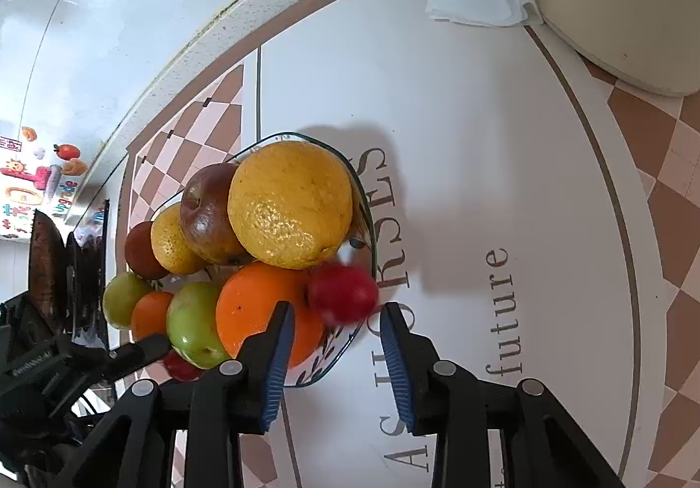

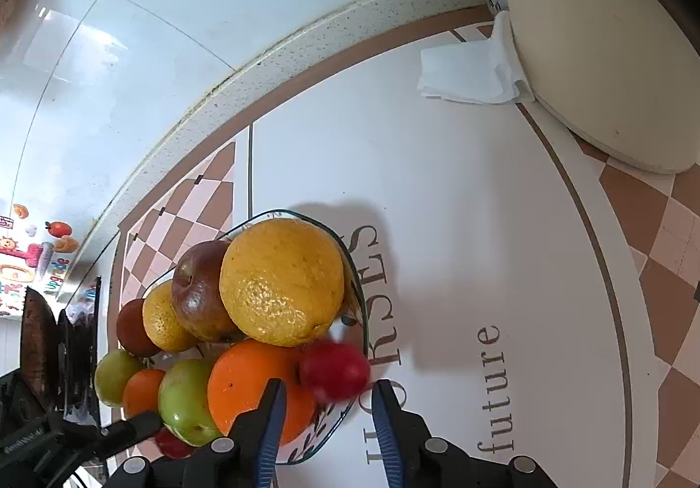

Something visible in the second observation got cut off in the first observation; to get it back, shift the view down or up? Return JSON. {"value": "up"}
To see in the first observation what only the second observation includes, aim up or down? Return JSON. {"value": "up"}
